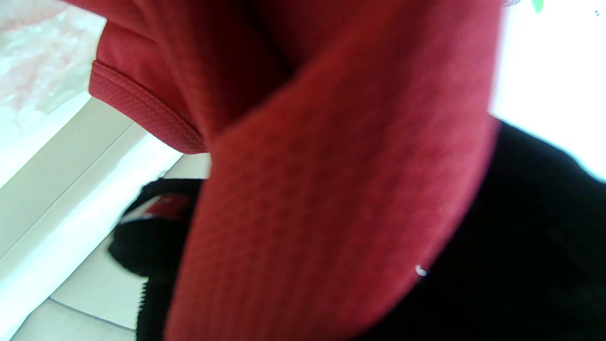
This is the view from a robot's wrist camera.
Taking depth into account, pixel (75,97) and pixel (90,244) are 0.205 metres apart.
Of pixel (90,244) and pixel (29,93), the camera is closer to pixel (29,93).
In the comparison between pixel (545,127) and pixel (75,97), the closer to the camera is pixel (75,97).
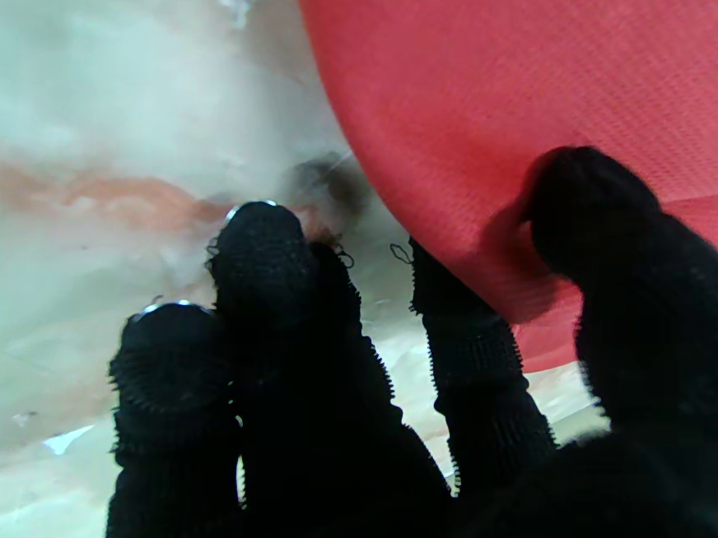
Taking depth into account, pixel (500,226) and pixel (275,150) are 0.052 metres apart.
In the comparison between pixel (488,325) and pixel (73,535), the closer to the camera is pixel (488,325).
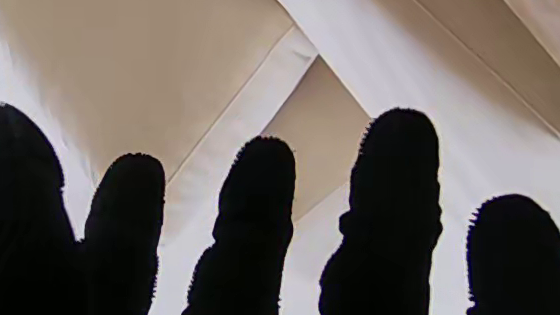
Taking depth into account, pixel (378,43) and pixel (492,51) are 0.090 metres apart.
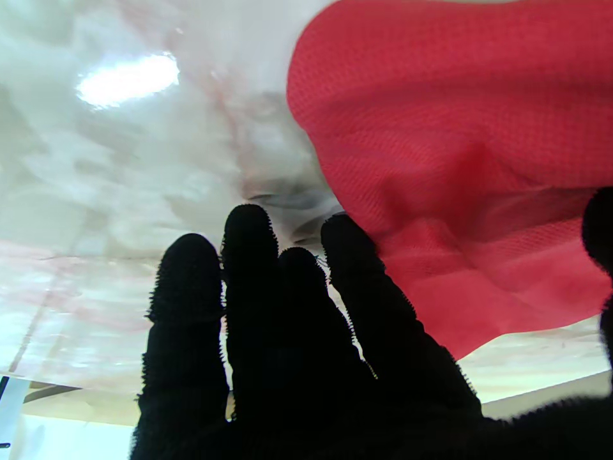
Taking depth into account, pixel (133,343) and pixel (386,22) are 0.302 metres apart.
